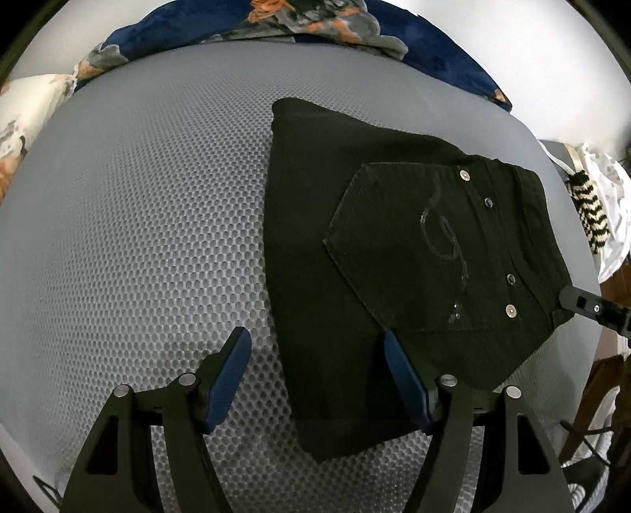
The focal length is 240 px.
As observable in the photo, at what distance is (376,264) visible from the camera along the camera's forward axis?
0.123 m

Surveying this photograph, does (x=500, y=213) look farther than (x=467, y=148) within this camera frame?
No

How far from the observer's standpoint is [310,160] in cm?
13.5

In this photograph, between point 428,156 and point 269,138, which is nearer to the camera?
point 428,156

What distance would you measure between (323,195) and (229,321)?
0.277ft

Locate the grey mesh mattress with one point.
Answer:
(138, 236)

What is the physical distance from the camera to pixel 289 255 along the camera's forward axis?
122 millimetres

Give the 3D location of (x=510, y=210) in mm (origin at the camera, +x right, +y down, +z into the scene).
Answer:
(160, -45, 148)

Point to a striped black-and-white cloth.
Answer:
(592, 213)

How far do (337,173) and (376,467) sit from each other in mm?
170

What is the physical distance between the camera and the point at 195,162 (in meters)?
0.154

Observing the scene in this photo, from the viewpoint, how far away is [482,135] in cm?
26.4

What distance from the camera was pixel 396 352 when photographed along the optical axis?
9.2 cm

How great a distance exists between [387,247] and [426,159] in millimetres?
82

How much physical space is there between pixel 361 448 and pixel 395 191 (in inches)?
5.71

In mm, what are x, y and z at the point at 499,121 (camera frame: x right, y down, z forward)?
(385, -303, 330)

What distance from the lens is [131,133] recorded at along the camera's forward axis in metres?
0.161

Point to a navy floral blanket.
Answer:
(315,23)

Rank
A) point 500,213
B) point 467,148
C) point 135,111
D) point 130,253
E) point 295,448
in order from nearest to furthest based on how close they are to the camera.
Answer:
point 295,448, point 130,253, point 500,213, point 135,111, point 467,148

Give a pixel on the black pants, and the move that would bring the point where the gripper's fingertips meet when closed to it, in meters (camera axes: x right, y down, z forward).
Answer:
[394, 245], offset (0.043, -0.046, -0.004)

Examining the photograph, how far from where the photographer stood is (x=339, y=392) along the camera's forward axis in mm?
102
